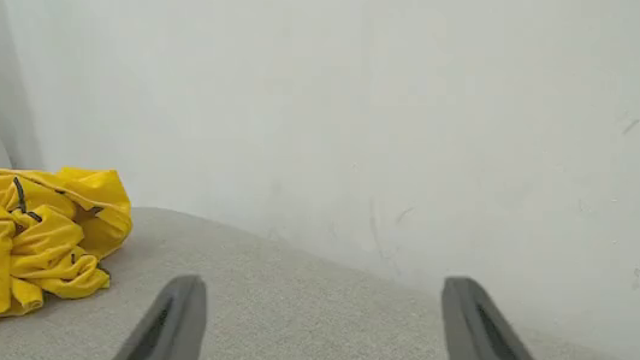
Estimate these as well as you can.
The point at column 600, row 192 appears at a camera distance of 0.492 m.
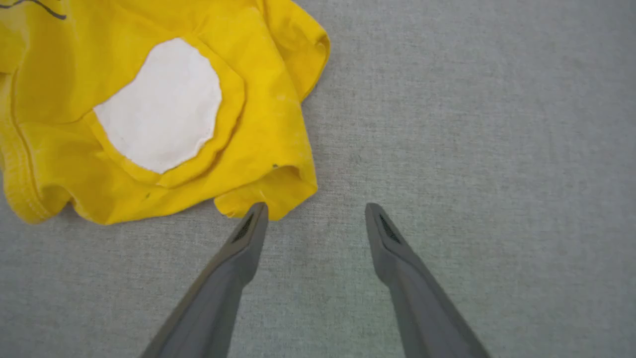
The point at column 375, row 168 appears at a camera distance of 0.132 m.
